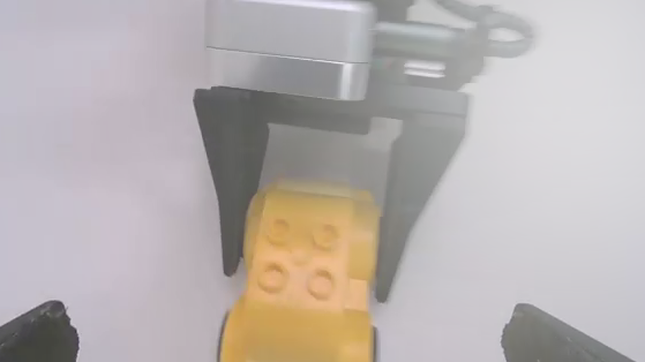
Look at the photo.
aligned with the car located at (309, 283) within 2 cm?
No
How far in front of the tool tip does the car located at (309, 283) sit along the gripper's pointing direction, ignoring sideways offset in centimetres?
6 cm
